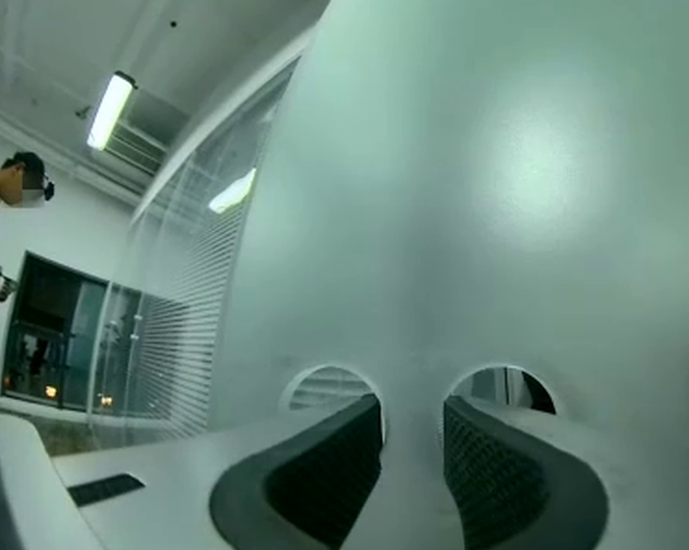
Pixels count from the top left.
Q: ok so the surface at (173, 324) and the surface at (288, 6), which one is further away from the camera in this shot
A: the surface at (288, 6)
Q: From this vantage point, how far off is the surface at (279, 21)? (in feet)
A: 6.3 feet
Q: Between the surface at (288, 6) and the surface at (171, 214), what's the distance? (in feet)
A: 6.3 feet
